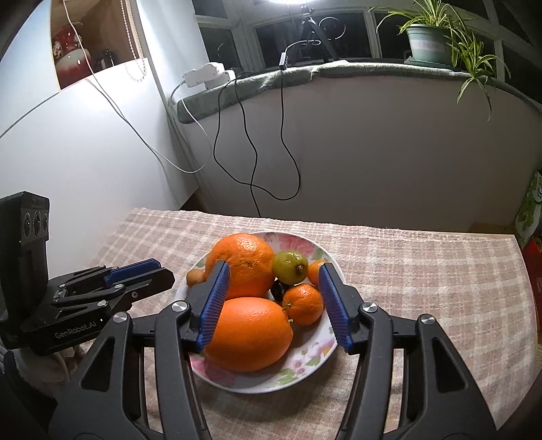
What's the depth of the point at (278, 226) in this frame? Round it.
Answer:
Maybe 12 inches.
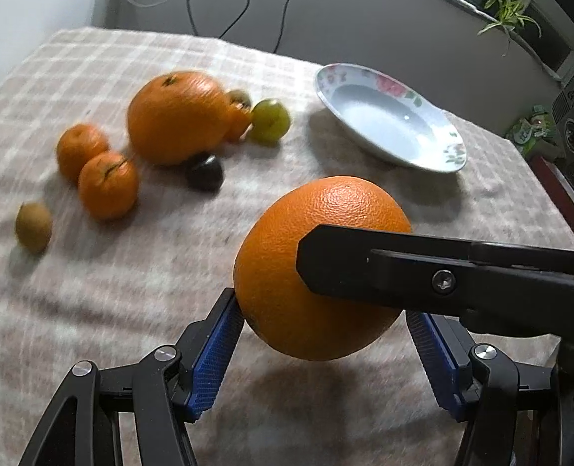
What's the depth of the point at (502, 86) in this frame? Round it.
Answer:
Maybe 26 inches.
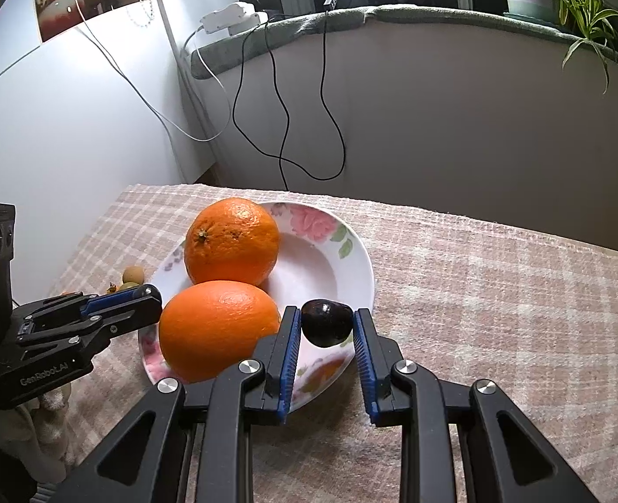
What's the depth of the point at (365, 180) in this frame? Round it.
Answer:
Maybe 23 inches.
